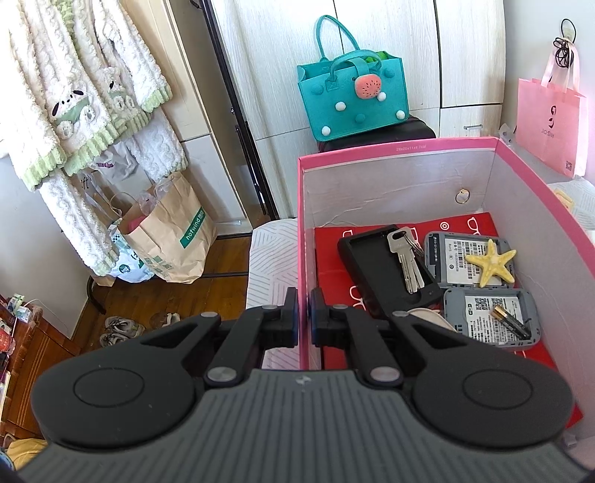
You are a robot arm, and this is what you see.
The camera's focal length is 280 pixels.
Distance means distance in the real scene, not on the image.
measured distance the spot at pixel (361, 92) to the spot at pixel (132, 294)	1.303 metres
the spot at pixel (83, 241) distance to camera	0.595 metres
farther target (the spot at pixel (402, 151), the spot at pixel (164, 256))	the spot at pixel (164, 256)
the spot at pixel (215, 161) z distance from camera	1.087 metres
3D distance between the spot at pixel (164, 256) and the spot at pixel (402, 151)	0.872 metres
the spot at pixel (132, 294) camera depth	1.162 metres
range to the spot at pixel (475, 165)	0.239 metres
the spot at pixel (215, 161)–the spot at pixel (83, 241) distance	0.634 metres
